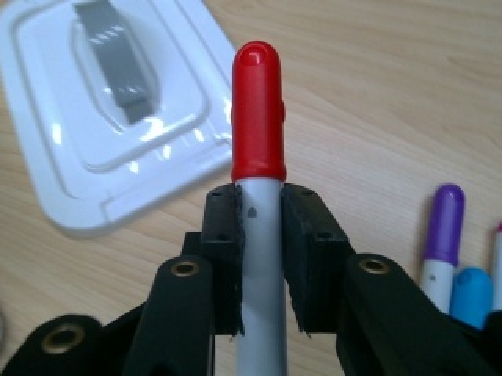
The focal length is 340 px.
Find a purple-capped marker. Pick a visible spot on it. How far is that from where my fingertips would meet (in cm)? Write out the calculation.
Where the fingertips would meet: at (258, 207), depth: about 11.2 cm
Purple-capped marker: at (446, 223), depth: about 18.5 cm
Forward = object depth - fingertip depth = 18.5 - 11.2 = 7.3 cm
Right of the fingertips: about 10.8 cm
Down from the fingertips: about 1.3 cm
Total distance = sqrt(forward^2 + right^2 + down^2) = sqrt(7.3^2 + 10.8^2 + 1.3^2) = 13.1 cm
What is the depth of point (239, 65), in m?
0.12
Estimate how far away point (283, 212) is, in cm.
9.7
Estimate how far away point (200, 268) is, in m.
0.07
